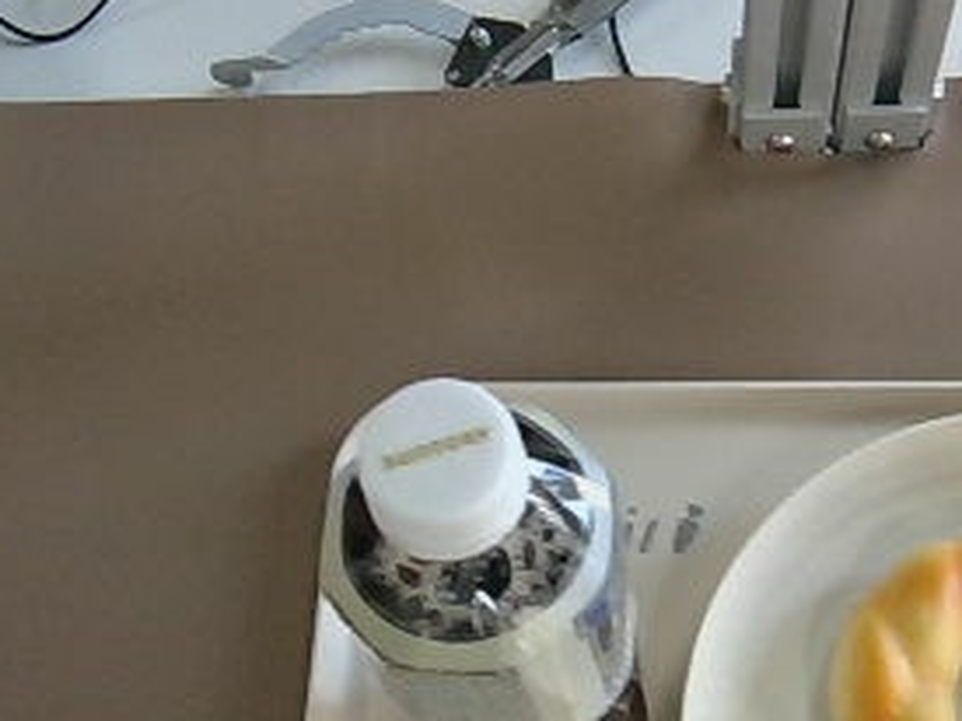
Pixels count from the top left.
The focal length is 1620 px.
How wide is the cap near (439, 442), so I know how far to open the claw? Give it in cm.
Around 3.4cm.

